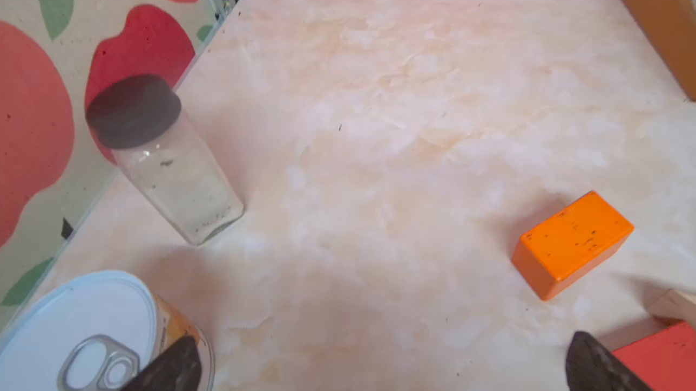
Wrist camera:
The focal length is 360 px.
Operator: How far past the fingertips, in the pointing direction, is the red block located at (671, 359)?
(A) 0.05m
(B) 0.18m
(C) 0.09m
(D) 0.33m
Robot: A
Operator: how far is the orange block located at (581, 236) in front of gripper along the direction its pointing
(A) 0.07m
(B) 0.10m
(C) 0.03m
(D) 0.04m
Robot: B
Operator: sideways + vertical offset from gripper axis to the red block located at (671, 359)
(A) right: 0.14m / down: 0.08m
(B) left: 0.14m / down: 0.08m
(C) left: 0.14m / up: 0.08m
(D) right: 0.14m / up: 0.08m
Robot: A
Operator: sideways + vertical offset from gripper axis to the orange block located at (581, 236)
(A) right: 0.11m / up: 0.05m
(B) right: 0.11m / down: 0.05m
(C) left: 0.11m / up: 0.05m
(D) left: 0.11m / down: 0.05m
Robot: B
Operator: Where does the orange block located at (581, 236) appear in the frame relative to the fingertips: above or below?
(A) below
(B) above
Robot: B
